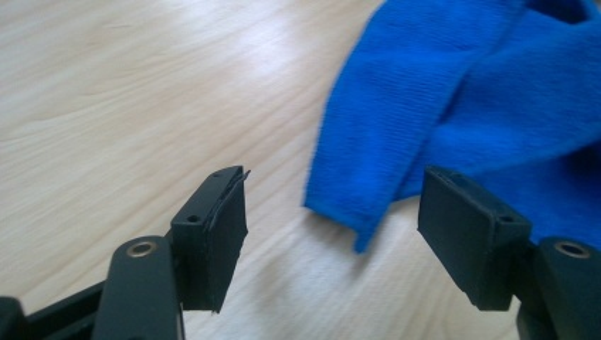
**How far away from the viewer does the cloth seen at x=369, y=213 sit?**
12.5 cm

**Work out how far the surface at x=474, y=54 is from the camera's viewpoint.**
15.5 cm

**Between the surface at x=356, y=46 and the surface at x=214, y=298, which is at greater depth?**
The surface at x=356, y=46

